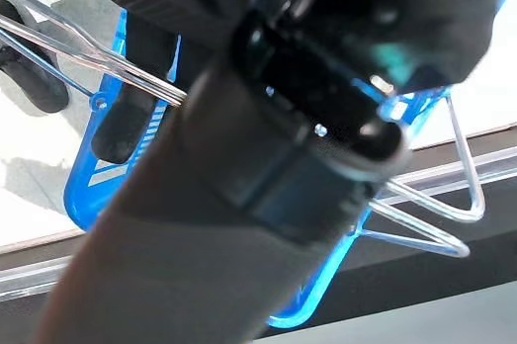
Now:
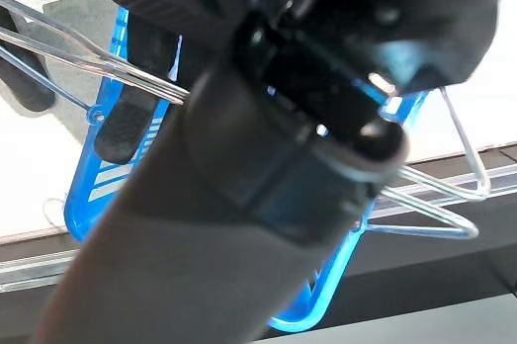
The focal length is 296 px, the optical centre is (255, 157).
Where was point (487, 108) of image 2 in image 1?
[510, 83]
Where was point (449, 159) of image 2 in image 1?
[472, 139]
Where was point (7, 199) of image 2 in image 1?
[26, 202]
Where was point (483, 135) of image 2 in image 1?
[507, 112]
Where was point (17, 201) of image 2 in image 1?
[36, 204]
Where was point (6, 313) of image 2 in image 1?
[32, 316]
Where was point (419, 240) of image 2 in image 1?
[447, 224]
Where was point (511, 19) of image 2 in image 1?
out of view
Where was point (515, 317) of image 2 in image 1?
out of view
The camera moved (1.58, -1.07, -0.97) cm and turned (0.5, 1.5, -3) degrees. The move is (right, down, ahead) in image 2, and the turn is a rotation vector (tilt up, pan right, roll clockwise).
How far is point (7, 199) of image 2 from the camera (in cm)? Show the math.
In image 1: (26, 202)
Lens distortion: small
With the camera's turn undone = (26, 202) rotated by (-0.5, -1.5, 3) degrees = (11, 193)
Disparity in y = 193 - 199 = -6 px, too small to triangulate
Depth by eye ~ 54.0 cm
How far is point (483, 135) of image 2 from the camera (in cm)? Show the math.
In image 1: (507, 112)
Lens distortion: small
With the camera's turn undone = (507, 112) rotated by (-0.5, -1.5, 3) degrees = (496, 128)
Disparity in x = 496 - 483 = 13 px
Pixels from centre = 496 - 255 = 241 px
Depth = (focal length * move right - pixels from centre * move ahead) / disparity = (296 * 1.58 - 241 * (-0.97)) / 13 = (467.68 - (-233.77)) / 13 = 701.45 / 13 = 54.0 cm
